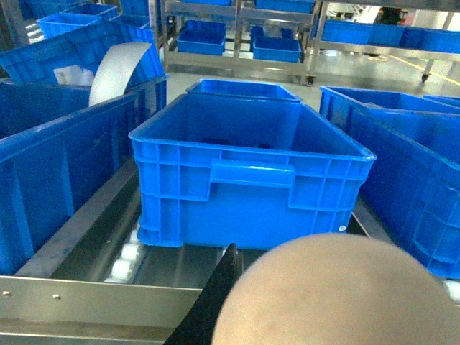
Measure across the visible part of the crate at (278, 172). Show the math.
Real size ≈ 29.0 cm
Edges: (139, 168), (366, 176)
Size in the image = √((366 - 139)² + (176 - 168)²) = 227 px
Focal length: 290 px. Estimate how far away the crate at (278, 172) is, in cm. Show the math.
Depth = focal length · real size / size in the image = 290 · 29.0 / 227 = 37.0 cm
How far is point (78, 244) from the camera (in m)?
0.39
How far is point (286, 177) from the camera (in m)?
0.35
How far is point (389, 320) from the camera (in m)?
0.07
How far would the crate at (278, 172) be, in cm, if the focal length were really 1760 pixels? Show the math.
Depth = focal length · real size / size in the image = 1760 · 29.0 / 227 = 224.8 cm
